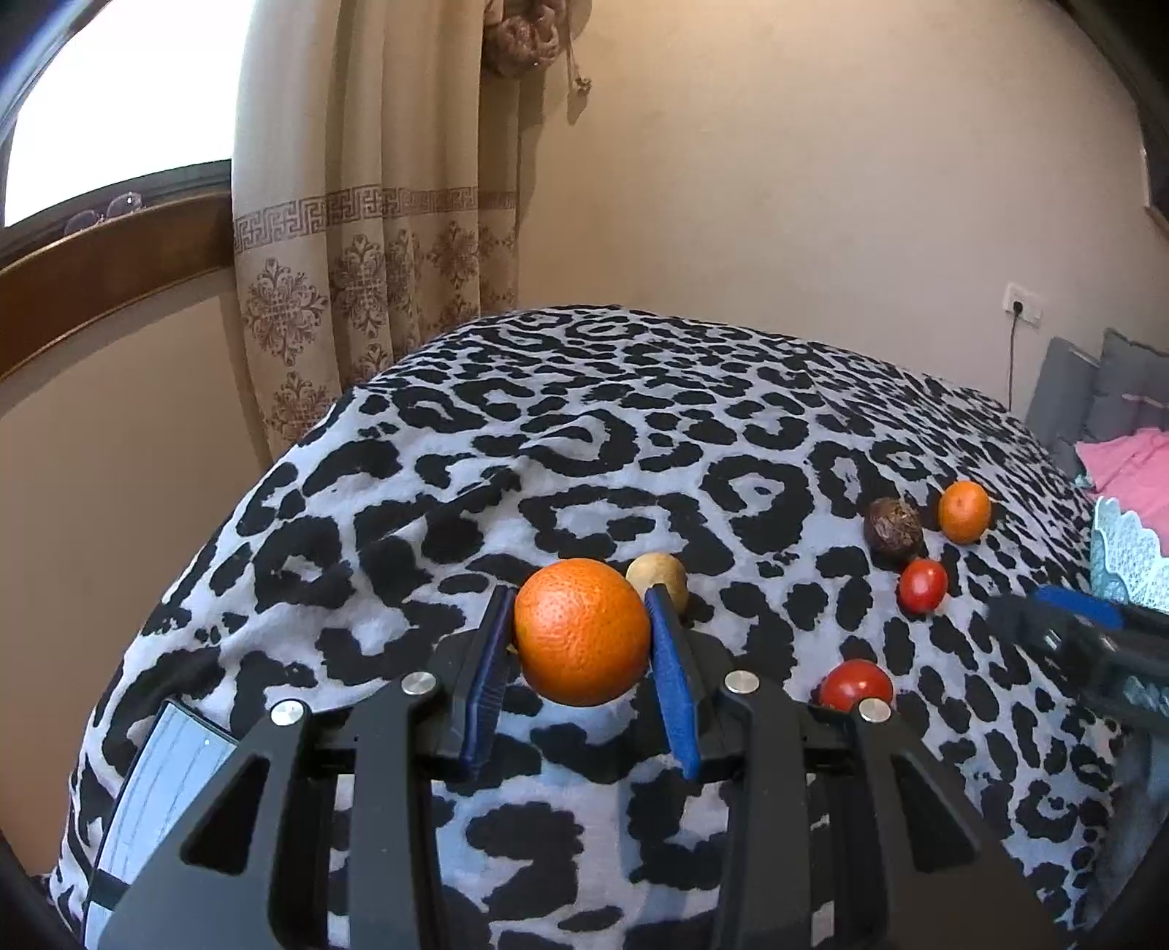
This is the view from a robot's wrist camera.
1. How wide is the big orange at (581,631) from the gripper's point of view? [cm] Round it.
Roughly 3 cm.
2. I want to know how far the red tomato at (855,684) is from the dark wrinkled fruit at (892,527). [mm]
Roughly 113 mm.
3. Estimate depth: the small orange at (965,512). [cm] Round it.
Roughly 20 cm.
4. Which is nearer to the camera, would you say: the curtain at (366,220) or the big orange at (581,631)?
The big orange.
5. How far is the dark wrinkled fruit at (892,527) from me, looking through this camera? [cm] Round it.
Roughly 20 cm.
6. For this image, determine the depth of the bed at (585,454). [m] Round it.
Roughly 0.26 m.
